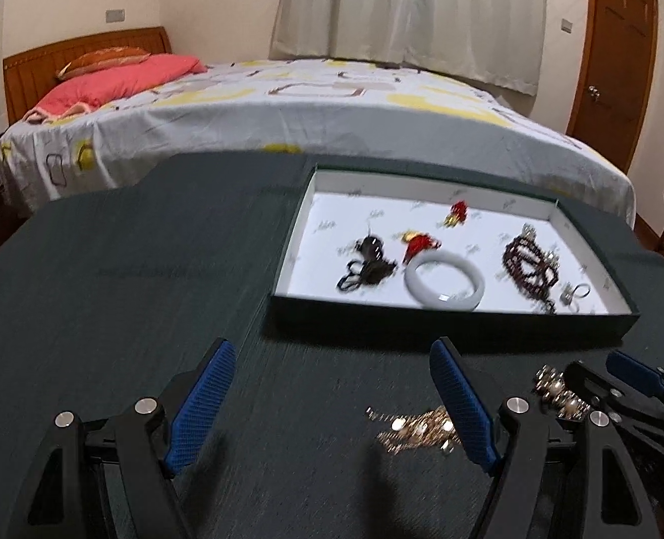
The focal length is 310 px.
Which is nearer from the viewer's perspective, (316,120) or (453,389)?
(453,389)

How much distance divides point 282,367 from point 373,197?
236 millimetres

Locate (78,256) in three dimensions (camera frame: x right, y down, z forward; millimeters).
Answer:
(-275, -12, 255)

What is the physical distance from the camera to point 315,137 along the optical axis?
0.528m

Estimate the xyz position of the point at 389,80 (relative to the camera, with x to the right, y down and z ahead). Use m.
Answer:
(0.194, -0.634, 0.896)

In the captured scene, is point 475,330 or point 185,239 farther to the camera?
point 185,239

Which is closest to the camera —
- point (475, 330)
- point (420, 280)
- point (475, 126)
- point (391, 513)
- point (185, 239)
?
point (391, 513)

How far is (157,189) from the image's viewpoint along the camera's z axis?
0.370 m

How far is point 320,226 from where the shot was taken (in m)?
0.306

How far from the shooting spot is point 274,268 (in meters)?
0.257

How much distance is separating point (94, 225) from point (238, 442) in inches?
12.69

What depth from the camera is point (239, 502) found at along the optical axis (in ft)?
0.397

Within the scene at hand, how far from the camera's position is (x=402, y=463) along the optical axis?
143 millimetres

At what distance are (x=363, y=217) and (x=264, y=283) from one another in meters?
0.134

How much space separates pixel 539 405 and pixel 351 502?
0.454 feet

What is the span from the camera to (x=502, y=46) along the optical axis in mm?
1280

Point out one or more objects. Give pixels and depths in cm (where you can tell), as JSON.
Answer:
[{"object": "dark cloth-covered table", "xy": [105, 290], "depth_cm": 22.3}, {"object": "gold chain", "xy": [416, 431]}, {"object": "bed", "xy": [282, 113], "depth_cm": 52.0}, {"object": "tray", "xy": [448, 322], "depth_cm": 18.7}]

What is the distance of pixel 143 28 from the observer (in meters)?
1.246
